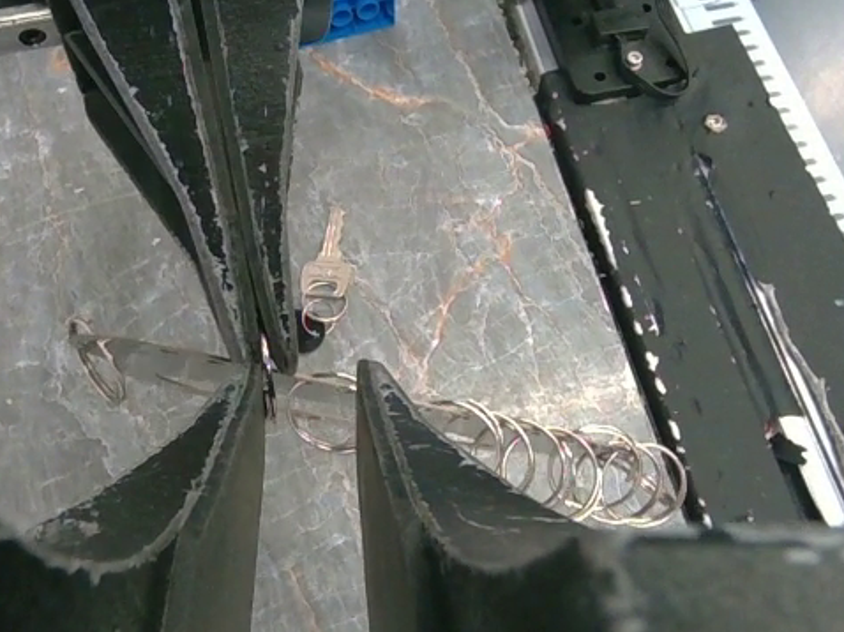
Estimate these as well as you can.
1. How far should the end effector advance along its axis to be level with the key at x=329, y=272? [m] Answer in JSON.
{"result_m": 0.171}
